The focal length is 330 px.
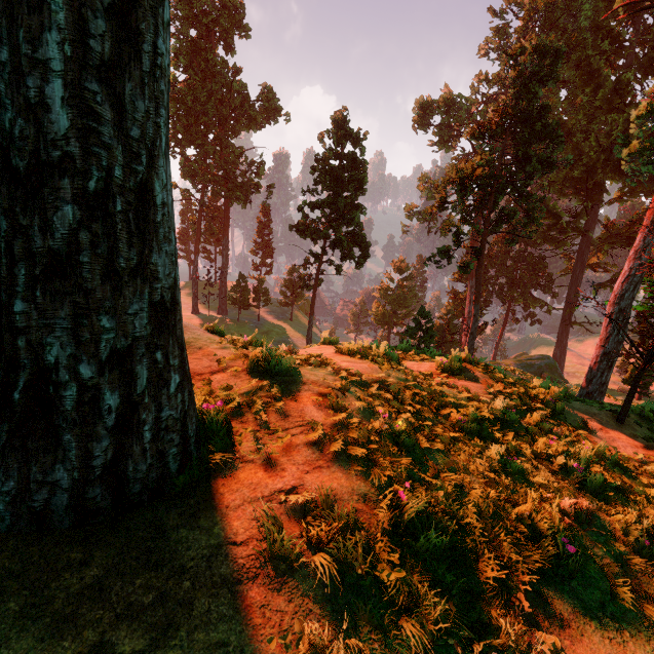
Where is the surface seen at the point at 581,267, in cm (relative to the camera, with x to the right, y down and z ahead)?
(3545, -827, 4588)

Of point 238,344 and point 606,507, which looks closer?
point 606,507

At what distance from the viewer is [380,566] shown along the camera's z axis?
2518 millimetres

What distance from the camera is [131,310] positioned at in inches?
87.0

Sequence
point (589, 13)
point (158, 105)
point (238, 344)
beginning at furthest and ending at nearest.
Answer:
point (589, 13) > point (238, 344) > point (158, 105)

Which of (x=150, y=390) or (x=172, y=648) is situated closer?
(x=172, y=648)

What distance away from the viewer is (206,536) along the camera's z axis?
2.39m

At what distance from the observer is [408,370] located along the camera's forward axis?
739 cm

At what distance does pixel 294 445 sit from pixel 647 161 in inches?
921

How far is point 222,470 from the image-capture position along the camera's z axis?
2991 millimetres

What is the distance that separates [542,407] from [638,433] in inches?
102

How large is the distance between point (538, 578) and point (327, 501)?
6.72ft

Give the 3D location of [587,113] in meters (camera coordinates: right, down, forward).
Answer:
(29.52, -24.17, 37.34)

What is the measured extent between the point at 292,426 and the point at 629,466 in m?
6.25

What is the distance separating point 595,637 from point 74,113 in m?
5.15

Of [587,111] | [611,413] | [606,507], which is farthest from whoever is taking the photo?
[587,111]

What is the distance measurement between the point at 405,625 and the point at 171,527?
5.80 feet

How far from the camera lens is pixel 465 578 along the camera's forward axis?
8.40 feet

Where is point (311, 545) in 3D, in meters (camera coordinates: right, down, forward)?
(-0.12, 1.67, 2.50)

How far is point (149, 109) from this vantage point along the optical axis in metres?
2.10

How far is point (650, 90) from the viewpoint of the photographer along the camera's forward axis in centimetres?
1706

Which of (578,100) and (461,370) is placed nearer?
(461,370)

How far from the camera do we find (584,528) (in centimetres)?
361
